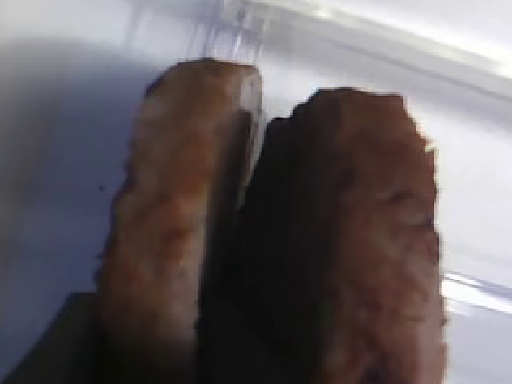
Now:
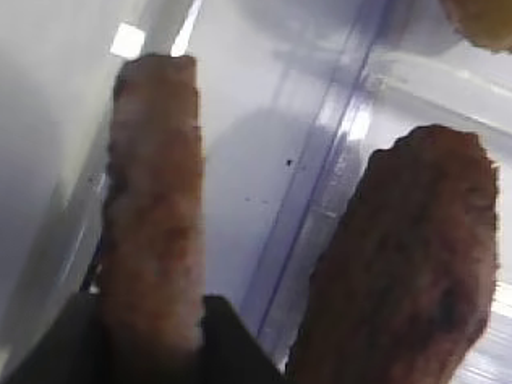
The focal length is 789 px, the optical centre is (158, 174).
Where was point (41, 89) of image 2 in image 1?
out of view
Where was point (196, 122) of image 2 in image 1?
moved
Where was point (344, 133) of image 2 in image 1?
hidden
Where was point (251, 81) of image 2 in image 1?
[92, 30]
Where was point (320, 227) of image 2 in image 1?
hidden
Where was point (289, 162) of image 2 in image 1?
hidden
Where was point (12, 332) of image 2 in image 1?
out of view
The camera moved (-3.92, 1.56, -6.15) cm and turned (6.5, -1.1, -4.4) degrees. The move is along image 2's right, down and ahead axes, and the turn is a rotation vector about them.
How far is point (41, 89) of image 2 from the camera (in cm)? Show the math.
Same point in image 1: out of view, so can't triangulate
Estimated depth ≈ 24.4 cm
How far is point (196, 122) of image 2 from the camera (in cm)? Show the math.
Same point in image 1: it moved, so can't triangulate
Estimated depth ≈ 11.1 cm
